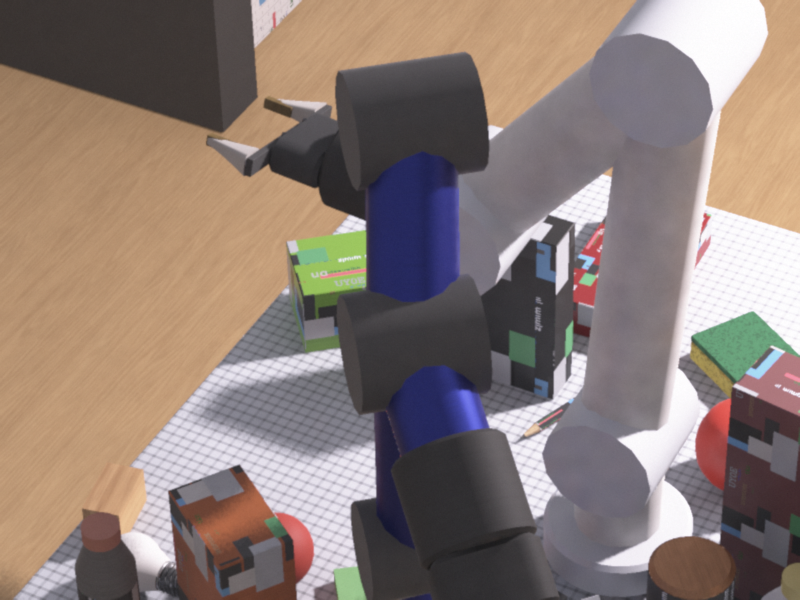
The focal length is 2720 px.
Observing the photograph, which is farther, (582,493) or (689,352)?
(689,352)

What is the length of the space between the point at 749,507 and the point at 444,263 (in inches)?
20.79

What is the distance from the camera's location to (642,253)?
6.492 feet

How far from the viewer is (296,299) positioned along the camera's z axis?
7.968 feet

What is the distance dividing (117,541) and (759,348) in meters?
0.630

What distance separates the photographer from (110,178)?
3661mm

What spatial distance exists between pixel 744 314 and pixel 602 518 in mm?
326

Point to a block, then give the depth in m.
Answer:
(118, 494), 2.241 m

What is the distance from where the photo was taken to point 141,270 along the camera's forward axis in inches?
138.18

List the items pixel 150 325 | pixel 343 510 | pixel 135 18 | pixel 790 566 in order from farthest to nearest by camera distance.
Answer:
pixel 135 18
pixel 150 325
pixel 343 510
pixel 790 566

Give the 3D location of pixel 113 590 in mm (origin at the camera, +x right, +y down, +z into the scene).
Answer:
(-219, 222, 2078)

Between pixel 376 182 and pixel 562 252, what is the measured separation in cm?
61.0

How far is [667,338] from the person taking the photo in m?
2.041

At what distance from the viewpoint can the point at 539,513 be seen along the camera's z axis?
89.14 inches

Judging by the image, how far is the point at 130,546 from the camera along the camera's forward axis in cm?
217.7

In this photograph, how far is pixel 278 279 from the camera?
3490mm

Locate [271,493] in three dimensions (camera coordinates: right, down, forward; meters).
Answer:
(-0.108, 0.163, 2.289)

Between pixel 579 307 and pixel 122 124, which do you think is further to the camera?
pixel 122 124
